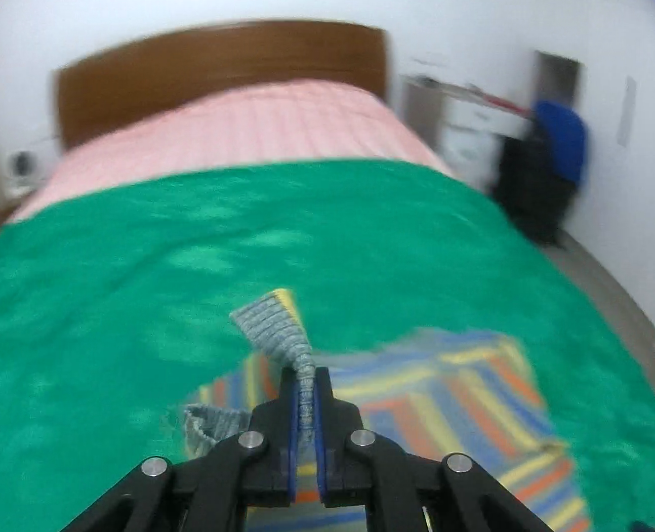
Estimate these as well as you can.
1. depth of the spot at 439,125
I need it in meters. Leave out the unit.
1.461
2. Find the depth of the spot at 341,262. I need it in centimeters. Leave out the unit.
52.0
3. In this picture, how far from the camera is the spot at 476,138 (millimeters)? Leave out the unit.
1458
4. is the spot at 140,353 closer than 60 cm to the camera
Yes
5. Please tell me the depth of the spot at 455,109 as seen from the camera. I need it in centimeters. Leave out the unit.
134.9
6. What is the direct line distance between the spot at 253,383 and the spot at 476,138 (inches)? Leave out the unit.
65.4
